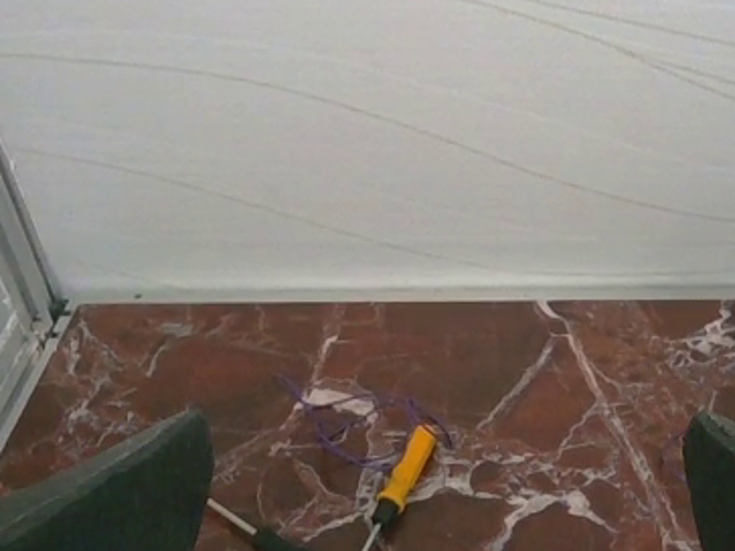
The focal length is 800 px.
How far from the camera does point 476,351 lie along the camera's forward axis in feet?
2.085

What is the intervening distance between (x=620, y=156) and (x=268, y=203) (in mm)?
292

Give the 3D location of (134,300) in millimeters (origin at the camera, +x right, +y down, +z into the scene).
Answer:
(-204, 24, 723)

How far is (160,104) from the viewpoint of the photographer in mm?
632

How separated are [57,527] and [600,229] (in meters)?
0.622

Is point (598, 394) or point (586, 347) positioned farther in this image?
point (586, 347)

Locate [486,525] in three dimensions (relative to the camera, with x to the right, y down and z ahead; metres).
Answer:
(0.078, 0.163, 0.501)

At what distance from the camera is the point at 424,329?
660 mm

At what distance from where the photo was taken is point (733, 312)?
0.653 metres

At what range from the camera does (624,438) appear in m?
0.552

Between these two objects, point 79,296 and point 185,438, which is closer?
point 185,438

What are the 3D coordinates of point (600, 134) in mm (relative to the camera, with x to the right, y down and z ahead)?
(184, -111, 617)

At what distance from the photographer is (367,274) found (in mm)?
714

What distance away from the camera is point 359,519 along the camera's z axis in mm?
513

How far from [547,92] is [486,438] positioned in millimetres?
264

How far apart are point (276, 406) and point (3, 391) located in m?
0.233

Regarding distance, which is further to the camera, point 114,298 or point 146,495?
point 114,298

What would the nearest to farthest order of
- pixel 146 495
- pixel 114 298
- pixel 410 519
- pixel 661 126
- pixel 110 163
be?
pixel 146 495, pixel 410 519, pixel 661 126, pixel 110 163, pixel 114 298

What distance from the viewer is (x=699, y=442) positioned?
135 millimetres

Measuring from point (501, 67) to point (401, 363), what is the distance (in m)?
0.238

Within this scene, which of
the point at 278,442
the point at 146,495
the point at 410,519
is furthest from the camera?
the point at 278,442

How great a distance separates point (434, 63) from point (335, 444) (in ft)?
0.944

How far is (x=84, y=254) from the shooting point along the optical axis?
722mm
